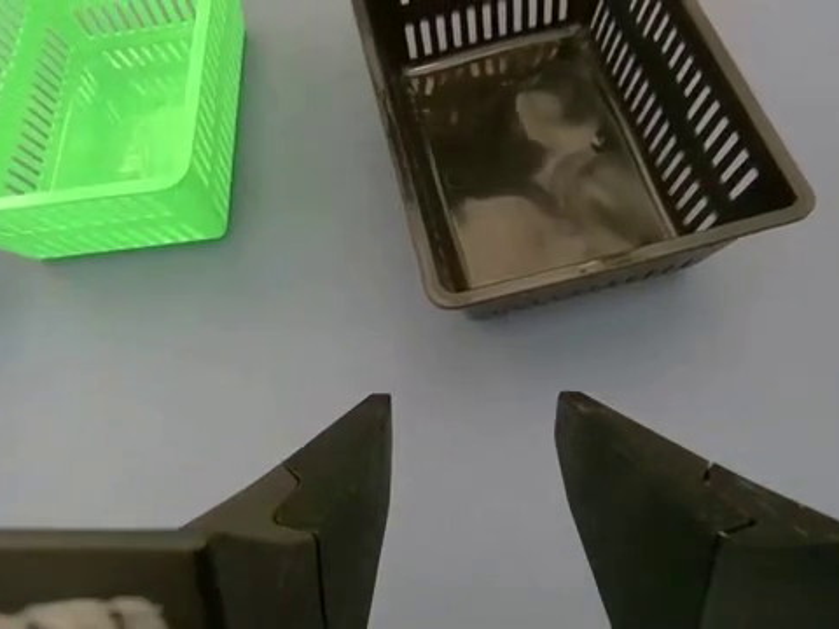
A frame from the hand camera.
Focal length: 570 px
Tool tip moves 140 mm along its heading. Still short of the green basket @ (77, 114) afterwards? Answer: Yep
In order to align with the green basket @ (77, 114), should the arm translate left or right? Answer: left
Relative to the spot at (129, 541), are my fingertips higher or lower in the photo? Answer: Higher
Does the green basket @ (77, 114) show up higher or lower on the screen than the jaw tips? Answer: Higher
